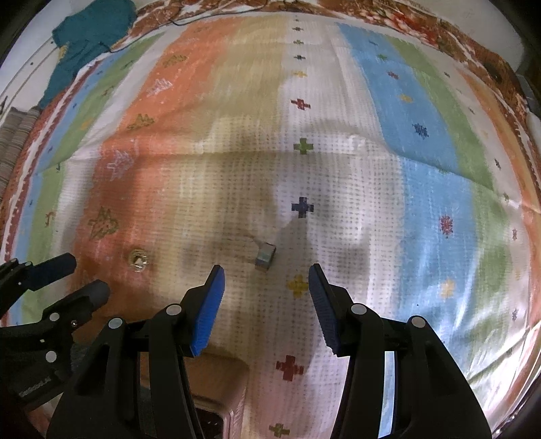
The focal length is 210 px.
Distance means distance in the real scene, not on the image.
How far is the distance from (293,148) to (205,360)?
0.182 m

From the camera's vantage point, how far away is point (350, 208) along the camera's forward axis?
0.148 metres

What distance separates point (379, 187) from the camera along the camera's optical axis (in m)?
0.150

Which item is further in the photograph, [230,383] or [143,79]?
[143,79]

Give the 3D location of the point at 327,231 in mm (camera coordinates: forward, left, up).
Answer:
(146, -41, -8)

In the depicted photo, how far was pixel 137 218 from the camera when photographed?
0.160 metres

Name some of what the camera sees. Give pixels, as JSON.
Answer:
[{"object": "small silver ring", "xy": [265, 255]}, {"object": "folded striped fabric", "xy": [13, 134]}, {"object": "teal garment", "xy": [88, 44]}]

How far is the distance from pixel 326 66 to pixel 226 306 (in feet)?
0.955

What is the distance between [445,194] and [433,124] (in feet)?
0.345

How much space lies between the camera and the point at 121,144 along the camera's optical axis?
182 mm

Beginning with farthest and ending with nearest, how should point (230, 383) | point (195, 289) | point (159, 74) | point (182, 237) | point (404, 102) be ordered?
point (159, 74) > point (404, 102) > point (182, 237) > point (230, 383) > point (195, 289)

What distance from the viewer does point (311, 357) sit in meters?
0.117

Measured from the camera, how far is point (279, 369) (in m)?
0.116

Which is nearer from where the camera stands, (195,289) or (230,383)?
(195,289)

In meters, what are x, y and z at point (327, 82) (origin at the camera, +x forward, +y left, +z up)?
(0.195, -0.066, 0.159)

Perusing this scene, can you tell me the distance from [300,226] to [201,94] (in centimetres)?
18.8

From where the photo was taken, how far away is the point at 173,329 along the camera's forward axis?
65 millimetres

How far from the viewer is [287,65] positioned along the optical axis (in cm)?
20.8
